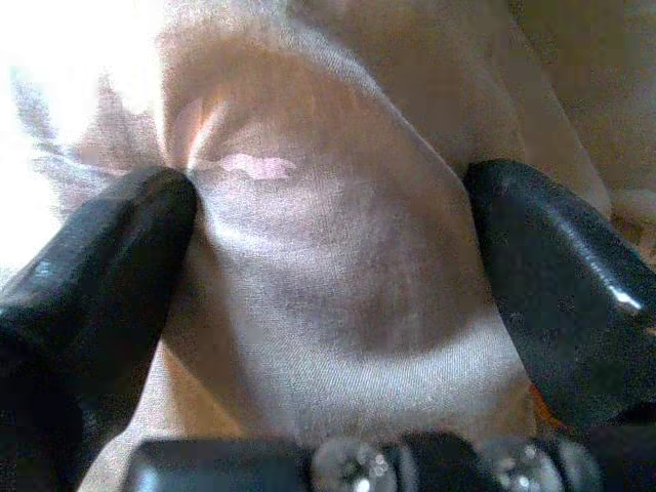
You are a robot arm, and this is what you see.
| the spot at pixel x=570, y=260 or the spot at pixel x=211, y=301 in front | the spot at pixel x=570, y=260 |
| proximity winner the spot at pixel x=545, y=115 vs the spot at pixel x=290, y=219 | the spot at pixel x=290, y=219 |
| the spot at pixel x=570, y=260 distance from the spot at pixel x=211, y=301 | 6.7 centimetres |
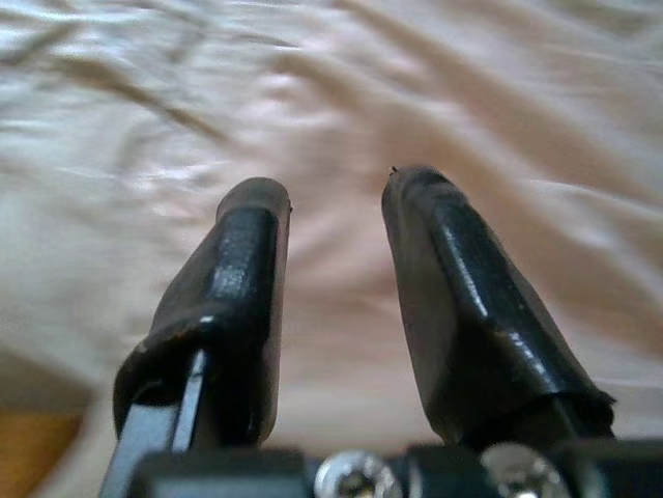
| proximity winner the spot at pixel x=355, y=138 vs the spot at pixel x=143, y=16 | the spot at pixel x=355, y=138 |
| the spot at pixel x=117, y=126 distance from the spot at pixel x=143, y=16 | 8.8 centimetres |
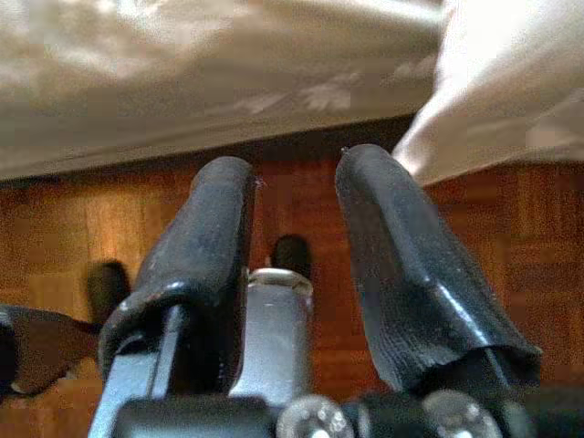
| proximity winner the spot at pixel x=402, y=215 vs the spot at pixel x=281, y=68 | the spot at pixel x=402, y=215 |
| the spot at pixel x=221, y=93 distance from the spot at pixel x=206, y=29 | 6.2 centimetres |
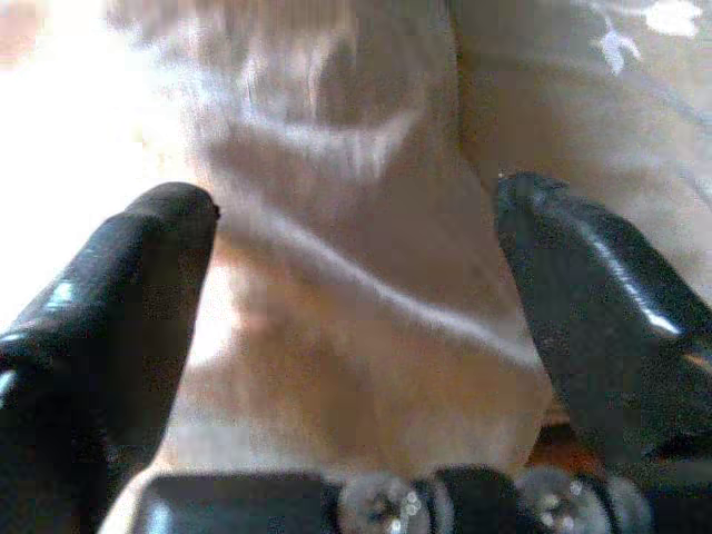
| proximity winner the spot at pixel x=594, y=326 vs the spot at pixel x=63, y=90 | the spot at pixel x=594, y=326 |
| the spot at pixel x=63, y=90 distance from the spot at pixel x=594, y=326 | 15.1 centimetres |
